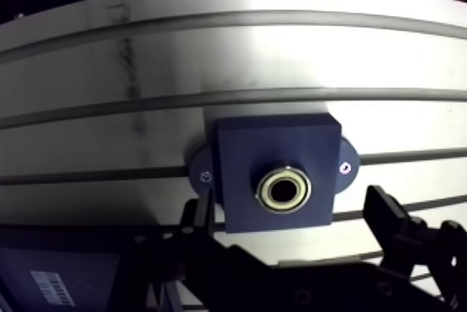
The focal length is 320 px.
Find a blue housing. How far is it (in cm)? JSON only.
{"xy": [250, 149], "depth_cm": 18.8}
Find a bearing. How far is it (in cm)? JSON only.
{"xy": [283, 188], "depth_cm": 19.6}
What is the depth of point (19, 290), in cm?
26.8
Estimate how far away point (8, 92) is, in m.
0.187
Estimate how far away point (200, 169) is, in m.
0.210
